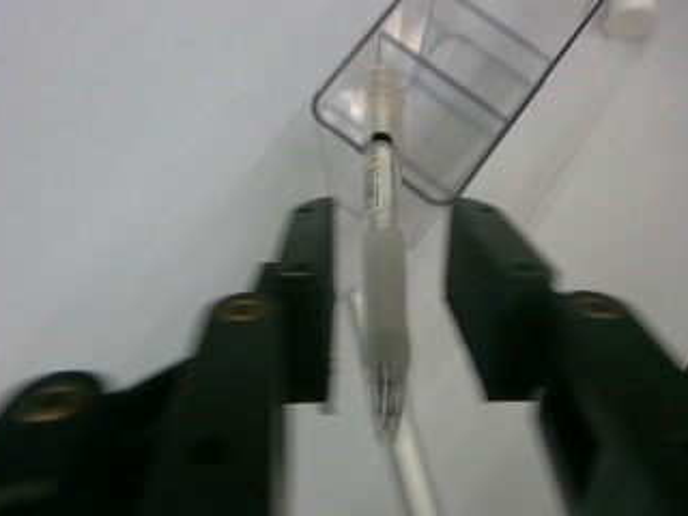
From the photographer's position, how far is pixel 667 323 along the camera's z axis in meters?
0.250

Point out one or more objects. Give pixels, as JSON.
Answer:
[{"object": "translucent pen", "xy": [381, 280]}]

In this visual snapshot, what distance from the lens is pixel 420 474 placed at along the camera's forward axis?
236 mm

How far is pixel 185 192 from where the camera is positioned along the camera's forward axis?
26.7 cm

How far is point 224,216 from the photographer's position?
0.869 ft

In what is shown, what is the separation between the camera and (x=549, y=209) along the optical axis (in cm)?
26.1

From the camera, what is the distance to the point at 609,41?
0.899 ft

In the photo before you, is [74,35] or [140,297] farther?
[74,35]

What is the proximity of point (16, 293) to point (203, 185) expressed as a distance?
118 millimetres

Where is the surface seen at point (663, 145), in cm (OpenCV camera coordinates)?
(18.6, -6.6, 26.4)

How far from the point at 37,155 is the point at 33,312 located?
0.090 metres

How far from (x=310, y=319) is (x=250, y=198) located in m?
0.196

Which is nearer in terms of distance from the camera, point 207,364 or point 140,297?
point 207,364

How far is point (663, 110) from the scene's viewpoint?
0.267 metres

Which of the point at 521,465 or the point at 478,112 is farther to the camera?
the point at 478,112

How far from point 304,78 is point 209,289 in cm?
13.4

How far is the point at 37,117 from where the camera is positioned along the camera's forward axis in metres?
0.276

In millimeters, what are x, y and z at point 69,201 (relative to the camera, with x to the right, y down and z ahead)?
(-155, -32, 268)
